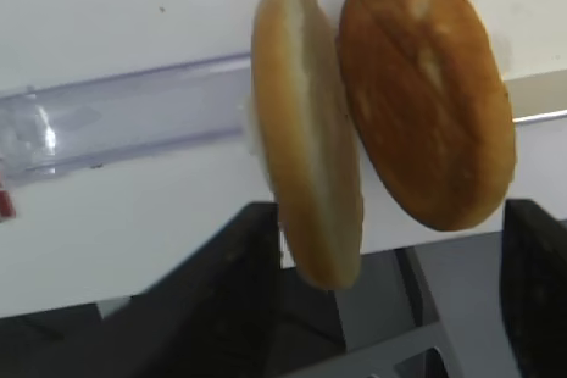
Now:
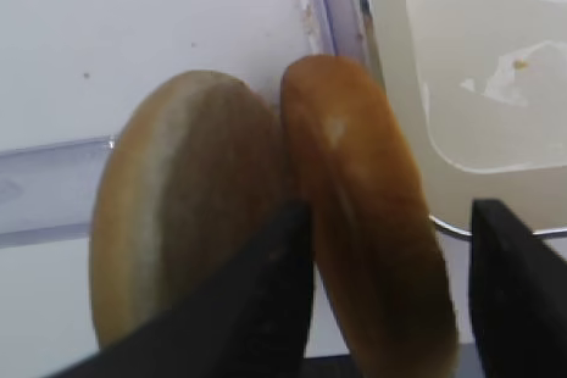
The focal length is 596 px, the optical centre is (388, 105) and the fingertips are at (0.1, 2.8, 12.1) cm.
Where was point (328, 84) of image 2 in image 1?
out of view
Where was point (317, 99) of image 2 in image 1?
out of view
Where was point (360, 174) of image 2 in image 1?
[446, 32]
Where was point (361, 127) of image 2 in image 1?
[442, 1]
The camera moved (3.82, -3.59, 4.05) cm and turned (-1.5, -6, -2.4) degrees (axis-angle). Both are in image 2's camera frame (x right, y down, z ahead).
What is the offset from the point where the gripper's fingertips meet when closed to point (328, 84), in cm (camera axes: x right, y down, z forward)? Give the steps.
Same point in image 1: out of view, so can't triangulate
Depth ≈ 12.9 cm
Right of the camera = (x − centre x) × depth / focal length = (328 − 388) × 12.9 / 596 = -1.3 cm
Down from the camera = (y − centre y) × depth / focal length = (84 − 105) × 12.9 / 596 = -0.5 cm
From the fingertips = (right, down, depth) − fingertips = (-1.3, -0.5, 12.9) − (0.1, 2.8, 12.1) = (-1.4, -3.3, 0.8) cm
Is that point where the fingertips would close? no
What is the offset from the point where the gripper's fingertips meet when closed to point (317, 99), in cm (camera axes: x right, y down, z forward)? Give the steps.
Same point in image 1: out of view, so can't triangulate
Depth ≈ 12.8 cm
Right of the camera = (x − centre x) × depth / focal length = (317 − 388) × 12.8 / 596 = -1.5 cm
Down from the camera = (y − centre y) × depth / focal length = (99 − 105) × 12.8 / 596 = -0.1 cm
From the fingertips = (right, down, depth) − fingertips = (-1.5, -0.1, 12.8) − (0.1, 2.8, 12.1) = (-1.6, -2.9, 0.7) cm
Is that point where the fingertips would close? no
